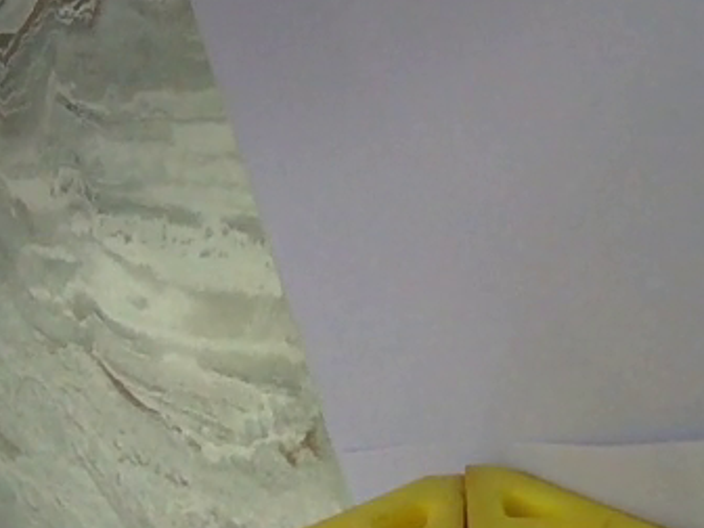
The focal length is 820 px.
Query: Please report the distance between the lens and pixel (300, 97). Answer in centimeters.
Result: Approx. 10.6 centimeters.
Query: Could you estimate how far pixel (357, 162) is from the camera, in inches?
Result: Approx. 3.9 inches.
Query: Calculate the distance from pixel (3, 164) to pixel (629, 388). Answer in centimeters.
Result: Approx. 17.1 centimeters.
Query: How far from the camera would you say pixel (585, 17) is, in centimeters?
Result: Approx. 7.0 centimeters.
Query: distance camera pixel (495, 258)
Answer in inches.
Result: Approx. 3.4 inches.
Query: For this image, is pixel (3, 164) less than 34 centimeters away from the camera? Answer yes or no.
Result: Yes.
